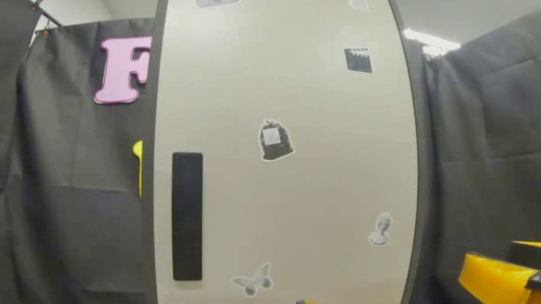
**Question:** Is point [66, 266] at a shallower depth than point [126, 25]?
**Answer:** Yes.

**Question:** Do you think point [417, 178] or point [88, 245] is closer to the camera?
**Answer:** point [417, 178]

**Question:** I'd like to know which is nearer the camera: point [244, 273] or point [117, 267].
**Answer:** point [244, 273]

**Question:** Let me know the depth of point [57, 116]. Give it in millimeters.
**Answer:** 922

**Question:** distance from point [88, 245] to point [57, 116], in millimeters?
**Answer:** 591

